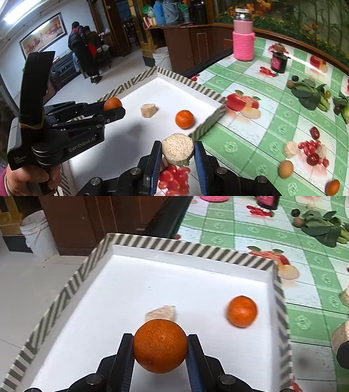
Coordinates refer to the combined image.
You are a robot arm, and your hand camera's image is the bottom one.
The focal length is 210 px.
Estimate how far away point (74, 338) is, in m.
0.200
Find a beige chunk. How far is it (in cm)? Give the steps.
Pixel: (161, 312)
Opposite edges: (145, 313), (176, 313)
Size in pixels = 176 - 145 = 31 px
Actual size ~ 3.0 cm
Distance = focal length * actual size / size in pixels = 210 * 3.0 / 31 = 20.3 cm
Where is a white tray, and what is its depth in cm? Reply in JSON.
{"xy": [188, 249], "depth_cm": 25.7}
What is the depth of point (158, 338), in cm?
10.5
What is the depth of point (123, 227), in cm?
153.8
